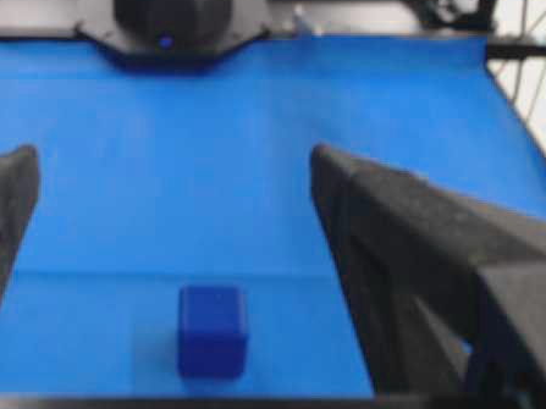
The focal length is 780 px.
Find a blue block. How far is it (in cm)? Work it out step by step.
Position in the image: (214, 311)
Opposite edges: (213, 287), (213, 377)
Size in the image = 377 − 287 = 90 px
True size ≈ 5.1 cm
Distance = focal length × true size ÷ size in the image = 780 × 5.1 ÷ 90 = 44.2 cm
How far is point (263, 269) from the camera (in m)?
0.53
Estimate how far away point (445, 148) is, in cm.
64.8
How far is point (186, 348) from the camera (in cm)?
43.6
